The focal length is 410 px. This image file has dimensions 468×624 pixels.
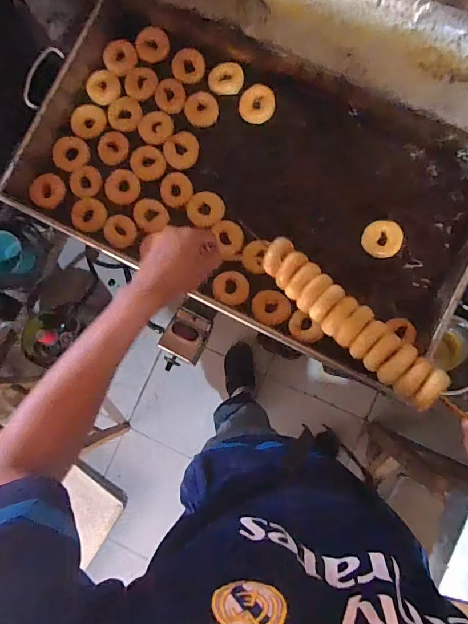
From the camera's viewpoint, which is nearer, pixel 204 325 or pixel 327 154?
pixel 327 154

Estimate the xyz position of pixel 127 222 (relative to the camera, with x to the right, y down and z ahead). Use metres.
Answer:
(-0.216, -0.181, 0.835)

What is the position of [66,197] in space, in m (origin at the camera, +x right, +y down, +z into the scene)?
(-0.349, -0.239, 0.860)

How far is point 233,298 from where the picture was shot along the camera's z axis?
805 millimetres

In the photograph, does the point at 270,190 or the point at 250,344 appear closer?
the point at 270,190

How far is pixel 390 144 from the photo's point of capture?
82.0 centimetres

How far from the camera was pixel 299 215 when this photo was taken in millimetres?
918

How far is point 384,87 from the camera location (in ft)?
2.438

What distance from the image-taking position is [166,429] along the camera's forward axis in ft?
5.312

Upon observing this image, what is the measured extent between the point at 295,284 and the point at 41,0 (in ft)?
3.935

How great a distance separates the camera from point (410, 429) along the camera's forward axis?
1649mm

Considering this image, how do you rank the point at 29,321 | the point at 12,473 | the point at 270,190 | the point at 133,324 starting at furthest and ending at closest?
1. the point at 29,321
2. the point at 270,190
3. the point at 133,324
4. the point at 12,473

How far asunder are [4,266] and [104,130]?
805mm

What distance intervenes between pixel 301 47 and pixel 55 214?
58.2 centimetres

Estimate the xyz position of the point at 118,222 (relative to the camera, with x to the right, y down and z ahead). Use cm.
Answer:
(-23.3, -18.1, 83.7)

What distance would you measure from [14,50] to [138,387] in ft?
3.707

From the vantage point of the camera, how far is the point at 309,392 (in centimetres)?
163.7

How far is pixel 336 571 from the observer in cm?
35.9

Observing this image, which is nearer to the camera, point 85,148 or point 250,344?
point 85,148

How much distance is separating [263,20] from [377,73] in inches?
9.23

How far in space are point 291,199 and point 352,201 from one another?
0.428 feet

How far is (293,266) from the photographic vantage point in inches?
27.25

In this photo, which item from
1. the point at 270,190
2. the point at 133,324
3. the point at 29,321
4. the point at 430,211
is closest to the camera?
the point at 133,324
